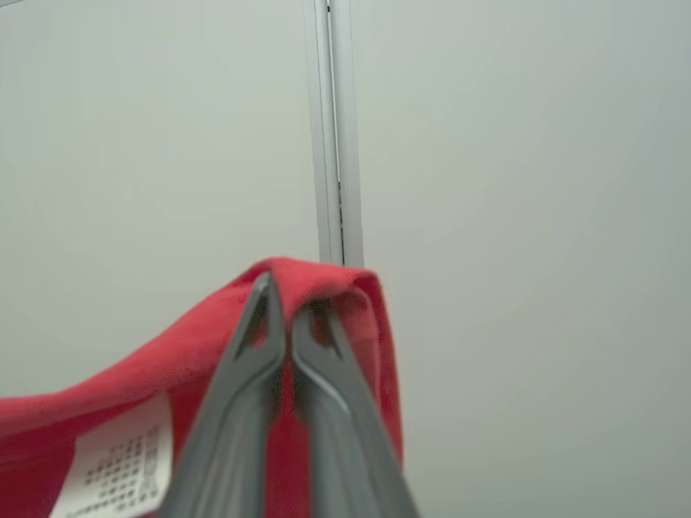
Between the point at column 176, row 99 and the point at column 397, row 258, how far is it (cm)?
46.3cm
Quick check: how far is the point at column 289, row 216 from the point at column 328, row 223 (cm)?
6.9cm
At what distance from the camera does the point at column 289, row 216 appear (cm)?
78.3cm
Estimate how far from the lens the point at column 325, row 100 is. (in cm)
75.0cm
